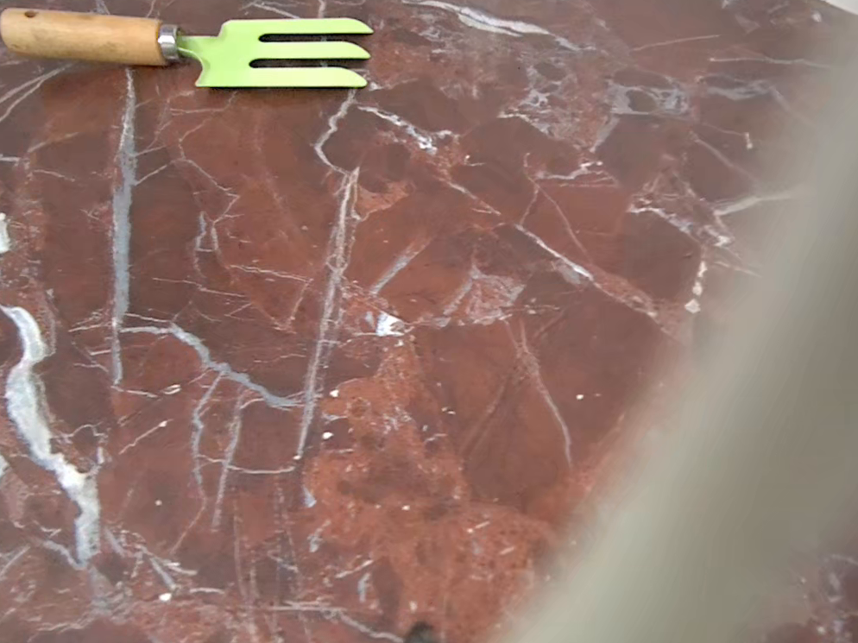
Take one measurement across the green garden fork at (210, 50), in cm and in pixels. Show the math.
Real size ~ 18.9 cm
Edge pixels: (5, 44), (368, 55)
Size in pixels = sqrt((368 - 5)**2 + (55 - 44)**2) = 363 px
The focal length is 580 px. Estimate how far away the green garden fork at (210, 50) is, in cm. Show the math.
Distance = focal length * real size / size in pixels = 580 * 18.9 / 363 = 30.2 cm
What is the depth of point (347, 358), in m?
0.22
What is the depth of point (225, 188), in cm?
27.2
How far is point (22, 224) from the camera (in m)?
0.26
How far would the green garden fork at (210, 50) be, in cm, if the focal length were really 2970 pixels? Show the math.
Distance = focal length * real size / size in pixels = 2970 * 18.9 / 363 = 154.6 cm
